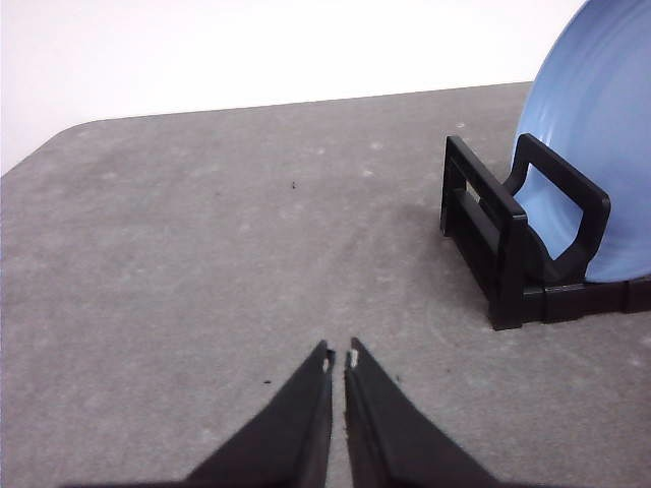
- depth at the point at (125, 271) (m): 0.362
- depth reading for the point at (558, 305) (m): 0.276
- which farther the point at (387, 197) or the point at (91, 377): point at (387, 197)
- distance from the point at (426, 330) to the point at (558, 305) (m): 0.079
- lens-to-point at (257, 352) distance (m): 0.279
- larger camera distance the point at (426, 330) or the point at (504, 87): point at (504, 87)
